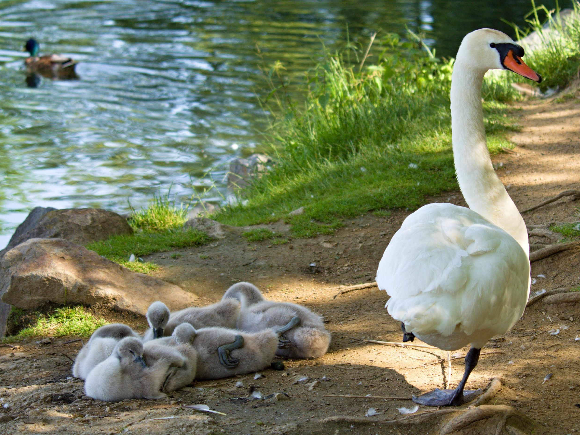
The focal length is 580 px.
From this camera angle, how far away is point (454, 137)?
373 centimetres

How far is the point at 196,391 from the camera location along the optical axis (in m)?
3.64

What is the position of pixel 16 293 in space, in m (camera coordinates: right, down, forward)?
(-2.08, 0.58, 4.45)

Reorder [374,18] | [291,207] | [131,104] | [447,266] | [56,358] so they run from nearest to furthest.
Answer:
[447,266], [56,358], [291,207], [131,104], [374,18]

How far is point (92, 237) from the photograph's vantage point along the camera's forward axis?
6592 millimetres

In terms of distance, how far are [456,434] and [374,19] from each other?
2157cm

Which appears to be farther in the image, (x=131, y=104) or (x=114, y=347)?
(x=131, y=104)

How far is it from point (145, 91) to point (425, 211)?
12.0 metres

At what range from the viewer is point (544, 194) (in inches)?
238

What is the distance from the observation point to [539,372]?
3419 millimetres

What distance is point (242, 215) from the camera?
7424 mm

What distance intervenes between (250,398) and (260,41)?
16.8 meters

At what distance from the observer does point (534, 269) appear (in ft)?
15.7

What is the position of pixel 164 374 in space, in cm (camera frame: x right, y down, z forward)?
(-76, 94, 351)

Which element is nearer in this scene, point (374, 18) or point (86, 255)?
point (86, 255)

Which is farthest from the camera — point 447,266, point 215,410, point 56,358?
point 56,358

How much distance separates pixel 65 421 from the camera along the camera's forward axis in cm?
311

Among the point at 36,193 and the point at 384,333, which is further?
the point at 36,193

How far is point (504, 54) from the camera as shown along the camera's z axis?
138 inches

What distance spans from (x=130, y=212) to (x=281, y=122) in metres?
3.26

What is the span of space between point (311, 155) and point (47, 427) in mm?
5929

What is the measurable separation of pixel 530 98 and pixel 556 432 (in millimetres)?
8110

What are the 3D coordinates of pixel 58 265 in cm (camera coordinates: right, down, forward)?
(-180, 37, 455)
